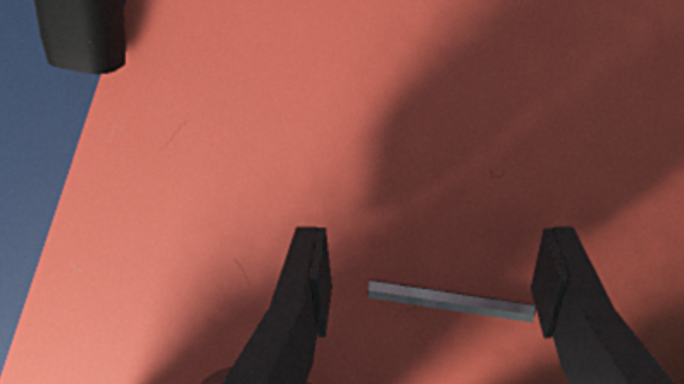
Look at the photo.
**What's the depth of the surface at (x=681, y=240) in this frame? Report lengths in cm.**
14.6

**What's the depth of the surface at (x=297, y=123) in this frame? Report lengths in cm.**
14.8

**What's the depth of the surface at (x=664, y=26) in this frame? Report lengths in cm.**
12.0

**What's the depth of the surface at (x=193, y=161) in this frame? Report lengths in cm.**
16.0

